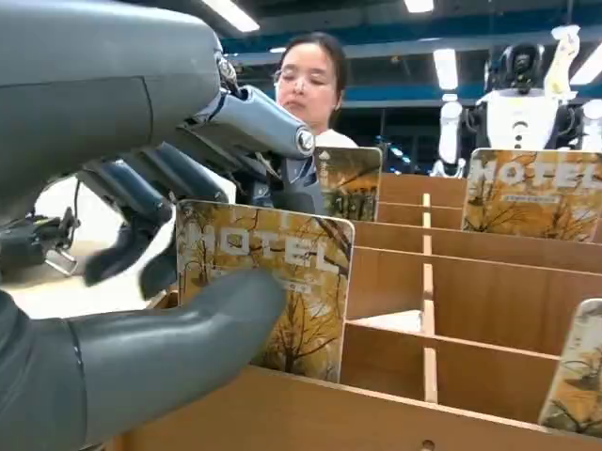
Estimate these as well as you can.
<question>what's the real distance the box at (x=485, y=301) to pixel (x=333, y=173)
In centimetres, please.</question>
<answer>9.8 centimetres.</answer>
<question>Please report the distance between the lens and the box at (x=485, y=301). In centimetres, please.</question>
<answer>19.2 centimetres.</answer>
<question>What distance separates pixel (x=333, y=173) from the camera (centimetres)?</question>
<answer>22.7 centimetres.</answer>
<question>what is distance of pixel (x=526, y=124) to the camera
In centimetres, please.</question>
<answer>205.1 centimetres.</answer>
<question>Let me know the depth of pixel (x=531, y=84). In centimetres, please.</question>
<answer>234.2 centimetres.</answer>
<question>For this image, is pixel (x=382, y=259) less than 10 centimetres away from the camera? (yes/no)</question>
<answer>No.</answer>
